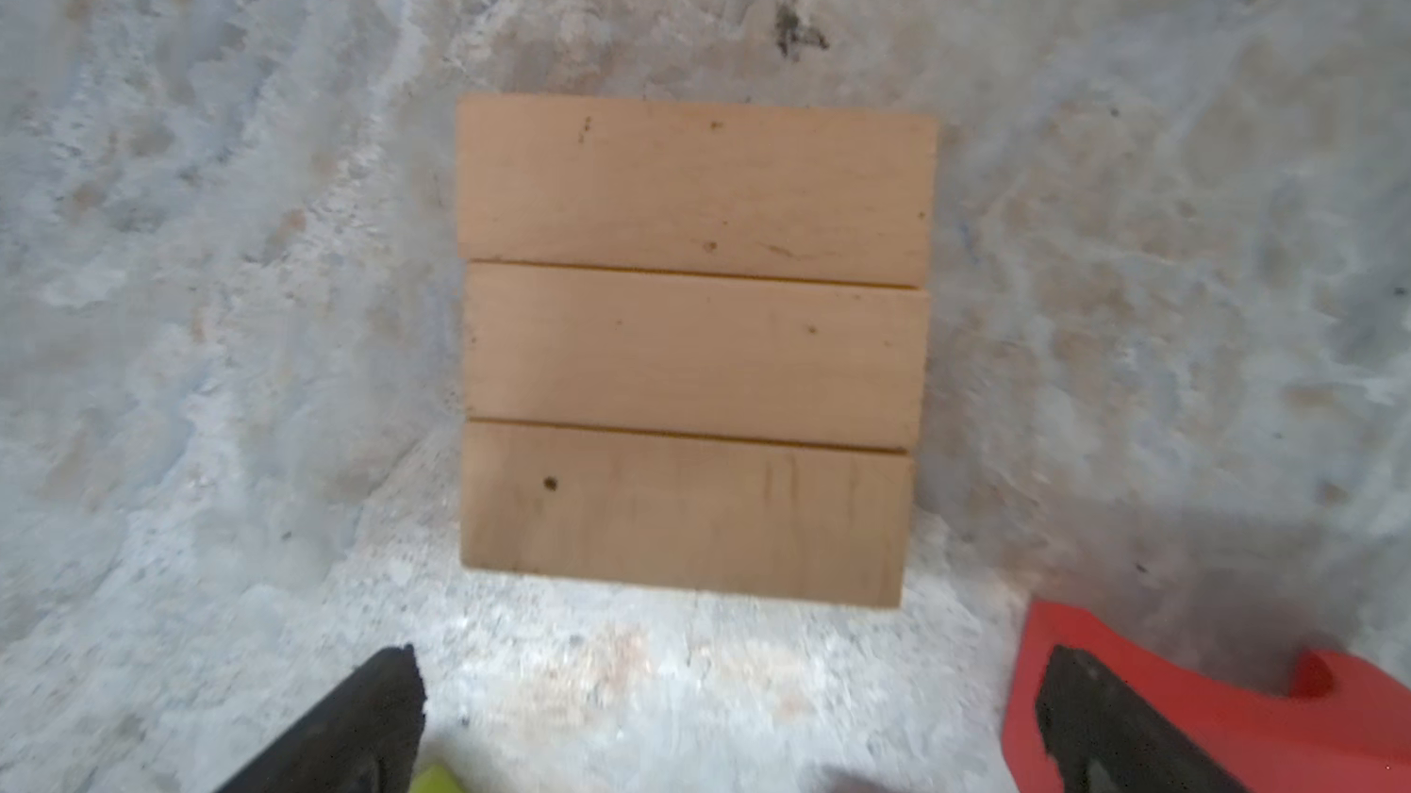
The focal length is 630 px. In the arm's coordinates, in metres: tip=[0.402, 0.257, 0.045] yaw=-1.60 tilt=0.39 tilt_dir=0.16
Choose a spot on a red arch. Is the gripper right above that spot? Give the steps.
Red arch: pixel (1227, 734)
Going straight down, the gripper lands at: (734, 588)
Error right in the image ~ 0.072 m
Error up in the image ~ -0.006 m
Image right, in the arm's axes = (cos(yaw), sin(yaw)) = (cos(-1.60), sin(-1.60)) = (-0.029, -1.000)
Image up, in the arm's axes = (-sin(yaw), cos(yaw)) = (1.000, -0.029)
Move = error right * image right + error up * image up = 0.072 * (-0.029, -1.000) + (-0.006) * (1.000, -0.029) = (-0.008, -0.072) m
New position = tip + move = (0.402, 0.257) + (-0.008, -0.072) = (0.394, 0.185) m
Length of the move = sqrt((-0.008)**2 + (-0.072)**2) = 0.072 m
Lined up (within 0.02 m)? 0.072 >= 0.02, so no
